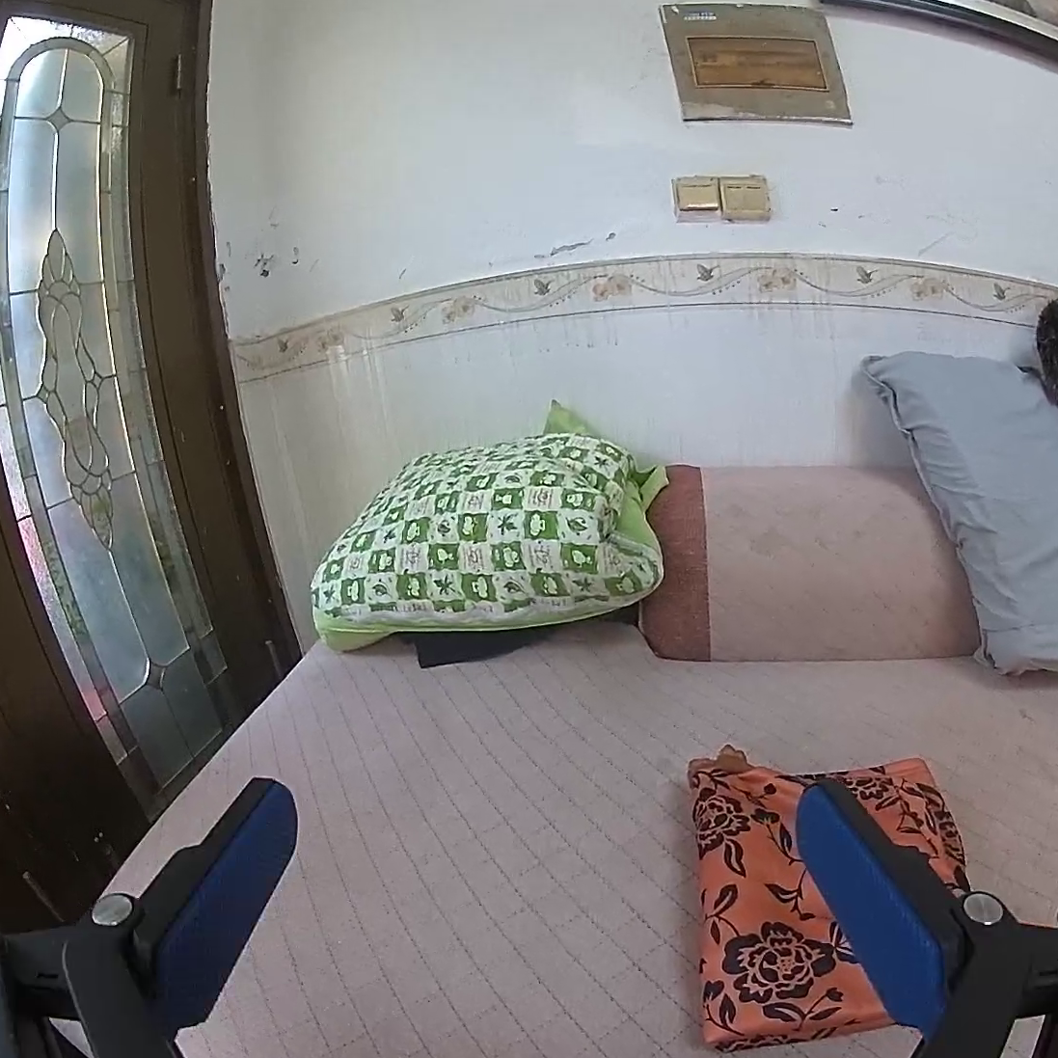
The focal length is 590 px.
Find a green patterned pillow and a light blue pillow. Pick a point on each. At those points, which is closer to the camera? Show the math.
Green patterned pillow: pixel (530, 530), depth ~ 72.9 cm
Light blue pillow: pixel (1050, 553), depth ~ 57.6 cm
Depths: 57.6 < 72.9
Closer to the camera: light blue pillow
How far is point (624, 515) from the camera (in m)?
0.842
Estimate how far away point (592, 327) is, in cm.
98.6
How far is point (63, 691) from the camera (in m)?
0.724
